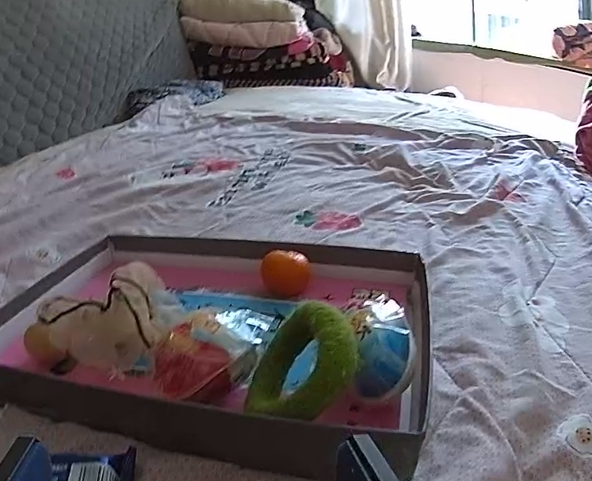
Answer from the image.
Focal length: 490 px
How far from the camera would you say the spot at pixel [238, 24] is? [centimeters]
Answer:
191.1 centimeters
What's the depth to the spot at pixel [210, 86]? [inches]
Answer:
64.9 inches
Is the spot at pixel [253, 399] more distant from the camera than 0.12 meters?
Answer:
Yes
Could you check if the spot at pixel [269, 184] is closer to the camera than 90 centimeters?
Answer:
Yes
